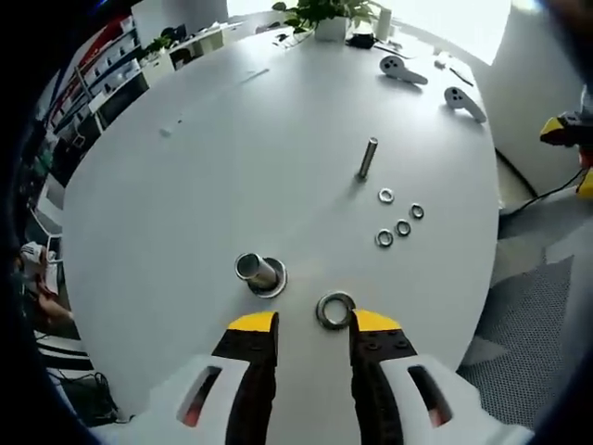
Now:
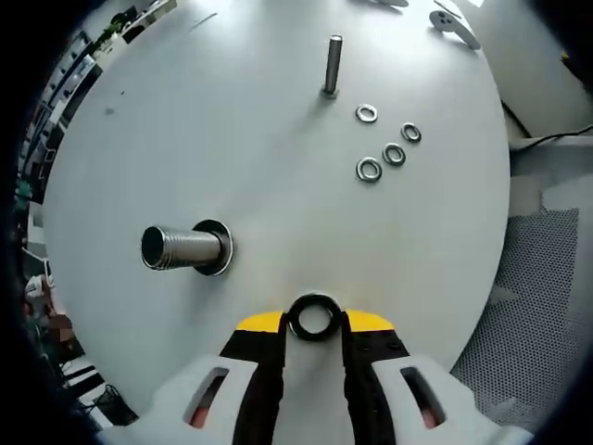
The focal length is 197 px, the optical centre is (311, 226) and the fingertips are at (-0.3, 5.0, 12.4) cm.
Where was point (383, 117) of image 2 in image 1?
[397, 198]
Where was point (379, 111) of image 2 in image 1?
[395, 194]
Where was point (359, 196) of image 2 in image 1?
[375, 256]
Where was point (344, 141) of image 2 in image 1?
[368, 215]
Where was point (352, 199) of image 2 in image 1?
[370, 259]
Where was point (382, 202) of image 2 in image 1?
[391, 263]
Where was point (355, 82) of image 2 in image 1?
[380, 167]
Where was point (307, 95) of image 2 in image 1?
[345, 176]
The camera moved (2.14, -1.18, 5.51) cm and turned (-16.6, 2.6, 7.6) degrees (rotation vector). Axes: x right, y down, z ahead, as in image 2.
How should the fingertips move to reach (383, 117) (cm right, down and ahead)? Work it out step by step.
Same point in image 1: (397, 198)
Lens distortion: too large to triangulate
Depth by eye ≈ 13.8 cm
Right of the camera ≈ 6.0 cm
Down from the camera ≈ -9.1 cm
From the fingertips = (right, down, depth) - fingertips = (6.0, -9.1, 13.8) - (-0.3, 5.0, 12.4) = (6.3, -14.1, 1.4) cm
Is that point where the fingertips would close? no
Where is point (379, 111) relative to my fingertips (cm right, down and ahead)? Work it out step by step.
Same point in image 1: (395, 194)
Lens distortion: too large to triangulate
Depth by eye ≈ 13.9 cm
Right of the camera ≈ 5.8 cm
Down from the camera ≈ -9.7 cm
From the fingertips = (right, down, depth) - fingertips = (5.8, -9.7, 13.9) - (-0.3, 5.0, 12.4) = (6.1, -14.7, 1.5) cm
Is that point where the fingertips would close? no
